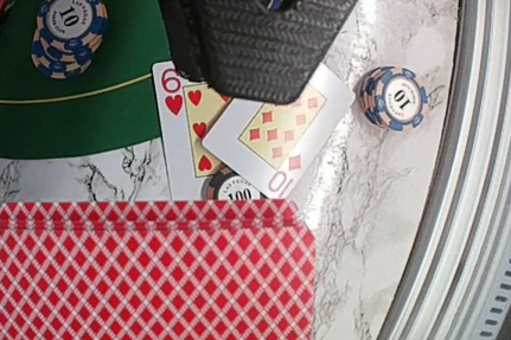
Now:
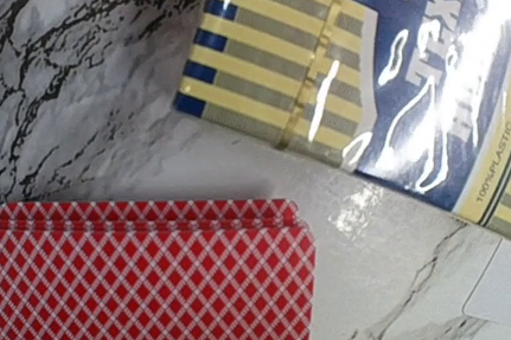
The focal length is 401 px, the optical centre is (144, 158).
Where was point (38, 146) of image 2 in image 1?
out of view
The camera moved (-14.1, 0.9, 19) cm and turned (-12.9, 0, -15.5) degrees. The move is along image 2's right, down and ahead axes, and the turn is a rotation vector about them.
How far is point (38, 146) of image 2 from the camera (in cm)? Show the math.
Same point in image 1: out of view, so can't triangulate
Estimated depth ≈ 8.6 cm
